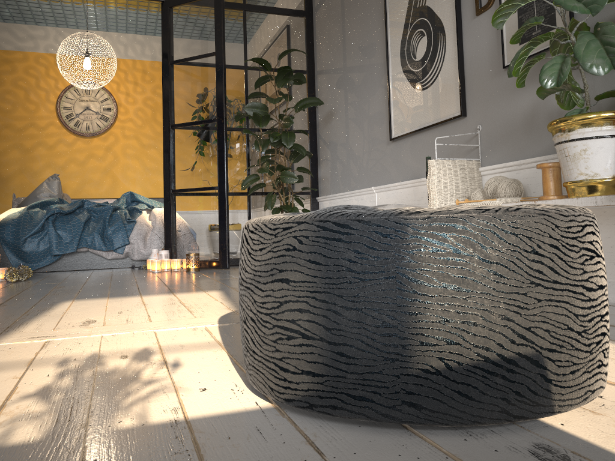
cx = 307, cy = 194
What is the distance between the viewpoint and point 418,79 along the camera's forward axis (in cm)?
327

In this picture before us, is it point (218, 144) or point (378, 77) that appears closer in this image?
point (378, 77)

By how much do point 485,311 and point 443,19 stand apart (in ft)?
8.45

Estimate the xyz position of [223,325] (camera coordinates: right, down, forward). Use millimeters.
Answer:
(-279, 438, 1768)

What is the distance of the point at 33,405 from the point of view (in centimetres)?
99

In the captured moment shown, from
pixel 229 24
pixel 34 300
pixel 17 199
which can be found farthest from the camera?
pixel 17 199

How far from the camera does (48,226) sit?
179 inches

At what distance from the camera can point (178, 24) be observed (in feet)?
14.9

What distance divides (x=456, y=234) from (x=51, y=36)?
721 cm

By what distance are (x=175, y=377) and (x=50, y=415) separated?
10.7 inches

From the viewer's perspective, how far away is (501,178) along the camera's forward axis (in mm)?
2462

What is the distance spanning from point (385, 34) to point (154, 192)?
440cm

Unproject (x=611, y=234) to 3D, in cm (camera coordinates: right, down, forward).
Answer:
(116, 15, 202)

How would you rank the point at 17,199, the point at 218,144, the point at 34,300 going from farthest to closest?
the point at 17,199 > the point at 218,144 > the point at 34,300

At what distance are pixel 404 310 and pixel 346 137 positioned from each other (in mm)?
3637

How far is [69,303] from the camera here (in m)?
2.47

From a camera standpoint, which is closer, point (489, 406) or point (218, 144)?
point (489, 406)

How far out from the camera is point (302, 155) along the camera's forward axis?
15.1 ft

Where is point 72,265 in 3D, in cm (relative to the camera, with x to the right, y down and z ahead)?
(-207, 63, 469)

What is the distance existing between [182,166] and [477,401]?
3952 mm

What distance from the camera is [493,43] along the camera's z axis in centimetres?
265

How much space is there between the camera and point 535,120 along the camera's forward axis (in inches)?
94.0
